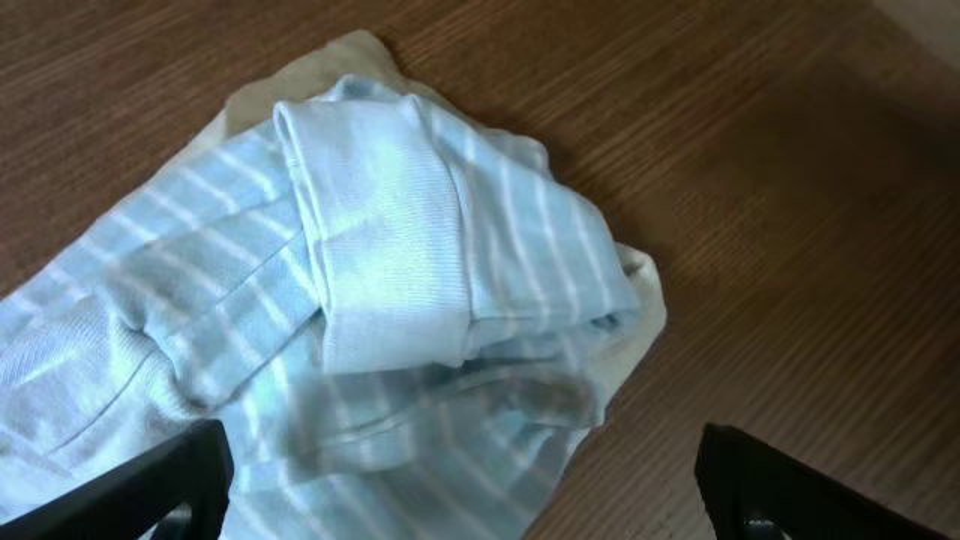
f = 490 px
how far is the crumpled pale blue-and-white striped garment located at (x=437, y=285) off the gripper centerline, left or right? Left: 0.9 cm.
In the gripper's frame, what's the up/down move from the current aim to the crumpled pale blue-and-white striped garment located at (x=437, y=285)? Up: 1.8 cm.
